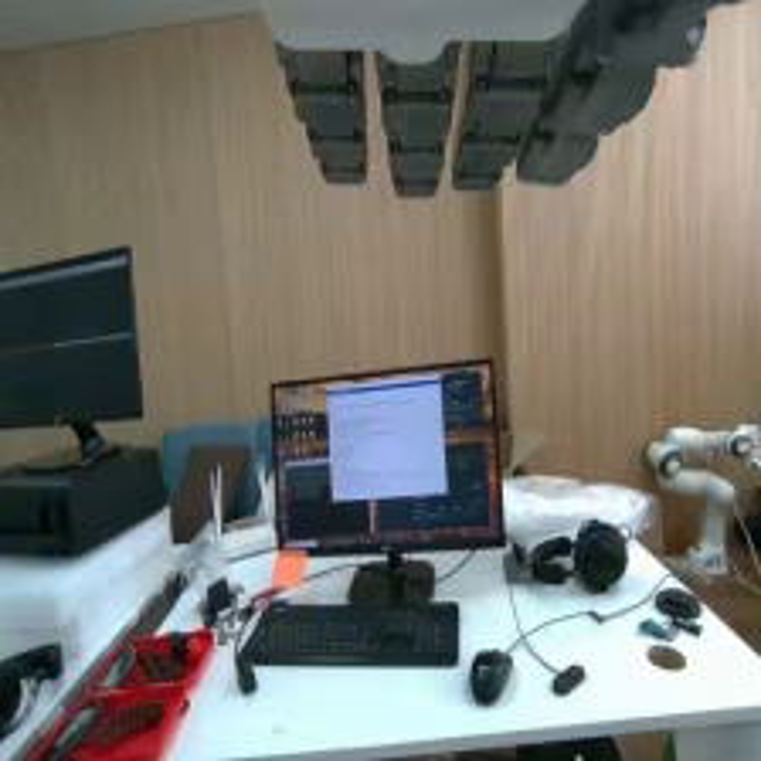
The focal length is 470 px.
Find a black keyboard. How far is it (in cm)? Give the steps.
Pixel: (287, 636)
Edge pixels: (253, 633), (456, 633)
Span in the image = 456 − 253 = 203 px
Physical span ≈ 43.0 cm
Depth = focal length × physical span / span in the image = 470 × 43.0 / 203 = 99.6 cm
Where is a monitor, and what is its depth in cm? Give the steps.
Pixel: (392, 463)
Edge pixels: (278, 490), (498, 476)
Span in the image = √((498 − 278)² + (490 − 476)²) = 220 px
Physical span ≈ 52.4 cm
Depth = focal length × physical span / span in the image = 470 × 52.4 / 220 = 111.9 cm
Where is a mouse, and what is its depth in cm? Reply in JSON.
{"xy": [490, 670], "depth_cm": 78.3}
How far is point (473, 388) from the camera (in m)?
1.059
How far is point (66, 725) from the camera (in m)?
0.809
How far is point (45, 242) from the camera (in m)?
2.755
